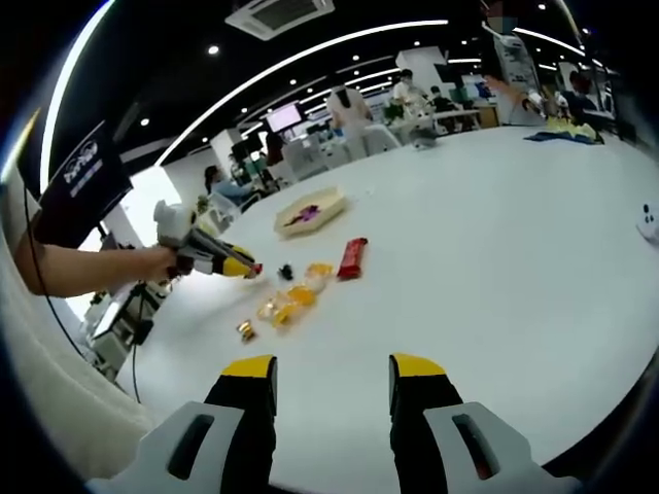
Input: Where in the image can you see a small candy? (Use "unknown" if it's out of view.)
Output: x=248, y=328
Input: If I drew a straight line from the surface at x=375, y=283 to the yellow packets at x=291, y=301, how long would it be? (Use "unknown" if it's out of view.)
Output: 4.4 in
